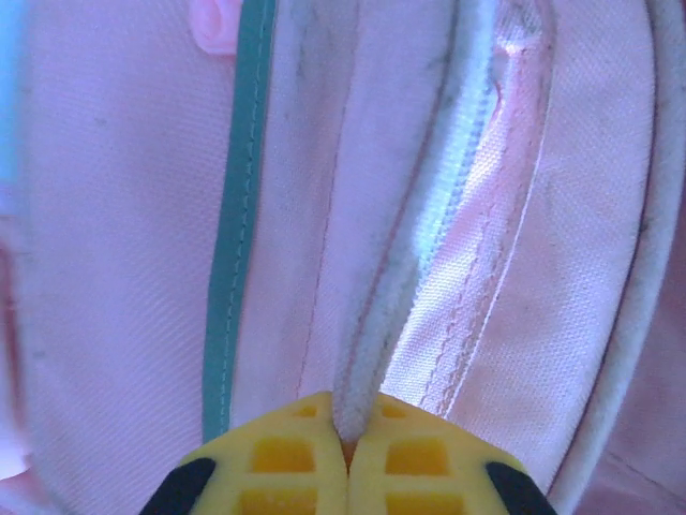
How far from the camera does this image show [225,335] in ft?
0.436

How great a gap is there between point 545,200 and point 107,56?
142 millimetres

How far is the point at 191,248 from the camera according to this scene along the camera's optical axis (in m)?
0.133

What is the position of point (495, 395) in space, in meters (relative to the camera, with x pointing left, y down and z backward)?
(-0.043, 0.039, -0.118)

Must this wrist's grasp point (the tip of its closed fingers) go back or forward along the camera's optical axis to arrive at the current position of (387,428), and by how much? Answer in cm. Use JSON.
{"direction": "back", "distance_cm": 2.2}

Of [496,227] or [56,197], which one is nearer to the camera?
[496,227]

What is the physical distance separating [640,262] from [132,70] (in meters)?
0.163

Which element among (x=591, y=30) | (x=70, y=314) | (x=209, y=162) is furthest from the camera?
(x=70, y=314)

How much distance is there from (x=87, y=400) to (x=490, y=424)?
0.138 m

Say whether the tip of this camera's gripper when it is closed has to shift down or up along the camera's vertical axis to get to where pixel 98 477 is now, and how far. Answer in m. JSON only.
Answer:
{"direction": "down", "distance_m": 0.051}

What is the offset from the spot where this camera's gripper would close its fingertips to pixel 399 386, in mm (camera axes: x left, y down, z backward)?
(-14, 6, -20)

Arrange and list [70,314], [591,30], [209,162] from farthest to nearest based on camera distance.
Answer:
1. [70,314]
2. [209,162]
3. [591,30]

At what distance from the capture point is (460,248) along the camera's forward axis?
113mm

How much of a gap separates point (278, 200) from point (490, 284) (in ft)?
0.213

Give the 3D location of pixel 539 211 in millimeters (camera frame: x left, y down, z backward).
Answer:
(-54, -12, -114)

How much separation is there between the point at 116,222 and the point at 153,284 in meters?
0.025

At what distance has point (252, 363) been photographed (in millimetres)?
130

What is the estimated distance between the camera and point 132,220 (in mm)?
139

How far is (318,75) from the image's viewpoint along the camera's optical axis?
4.43 inches

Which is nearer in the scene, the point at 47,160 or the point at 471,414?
the point at 471,414

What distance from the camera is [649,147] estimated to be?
11.2 centimetres

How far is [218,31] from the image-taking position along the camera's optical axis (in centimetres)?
12.3

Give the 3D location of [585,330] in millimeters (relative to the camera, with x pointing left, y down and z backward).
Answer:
(-67, 20, -115)

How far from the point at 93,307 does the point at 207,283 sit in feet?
0.158

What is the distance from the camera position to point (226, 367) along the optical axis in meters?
0.134

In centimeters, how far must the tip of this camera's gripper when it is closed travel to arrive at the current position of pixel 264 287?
4.5

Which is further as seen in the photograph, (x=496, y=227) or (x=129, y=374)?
(x=129, y=374)
